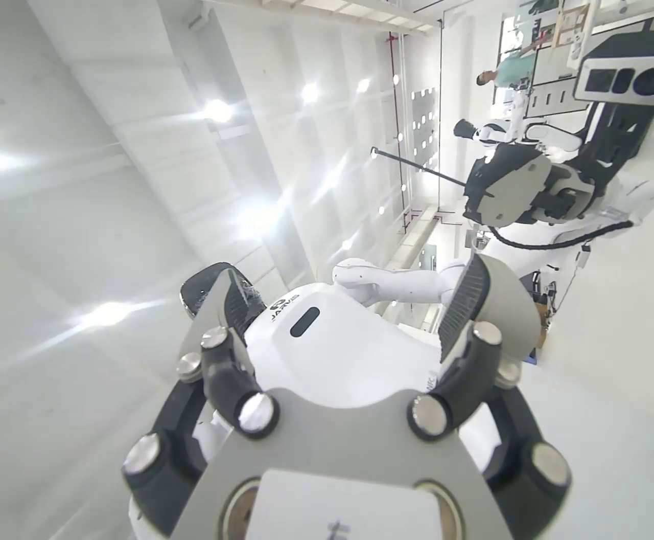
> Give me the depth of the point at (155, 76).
Roughly 220.5 cm.
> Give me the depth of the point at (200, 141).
Roughly 263.3 cm.
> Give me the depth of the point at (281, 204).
Roughly 396.2 cm.
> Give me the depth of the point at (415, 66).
Roughly 631.6 cm.
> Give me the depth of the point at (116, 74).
Roughly 200.3 cm.
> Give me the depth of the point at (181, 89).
Roughly 240.3 cm.
